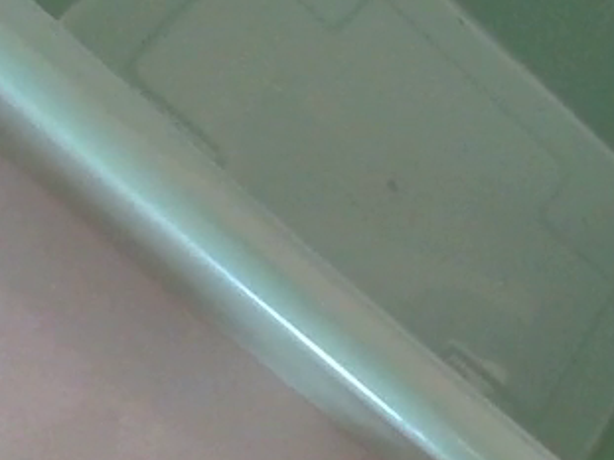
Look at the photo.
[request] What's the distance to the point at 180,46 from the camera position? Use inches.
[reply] 13.8 in
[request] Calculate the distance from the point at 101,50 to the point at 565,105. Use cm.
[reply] 22.7 cm
